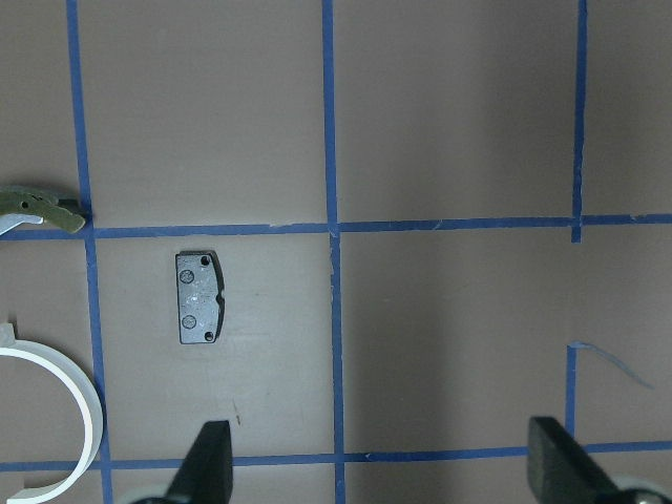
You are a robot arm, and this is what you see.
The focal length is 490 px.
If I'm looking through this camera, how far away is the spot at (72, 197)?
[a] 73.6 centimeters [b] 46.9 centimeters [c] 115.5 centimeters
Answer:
b
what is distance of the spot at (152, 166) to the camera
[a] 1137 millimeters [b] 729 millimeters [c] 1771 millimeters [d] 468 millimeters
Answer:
d
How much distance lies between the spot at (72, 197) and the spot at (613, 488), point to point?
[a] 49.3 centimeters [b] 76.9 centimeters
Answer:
a
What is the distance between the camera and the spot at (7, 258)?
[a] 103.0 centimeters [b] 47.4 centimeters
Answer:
b
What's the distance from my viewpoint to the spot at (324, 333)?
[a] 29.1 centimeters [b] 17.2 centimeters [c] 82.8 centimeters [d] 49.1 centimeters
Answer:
d
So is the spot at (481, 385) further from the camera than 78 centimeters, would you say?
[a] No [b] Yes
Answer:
a
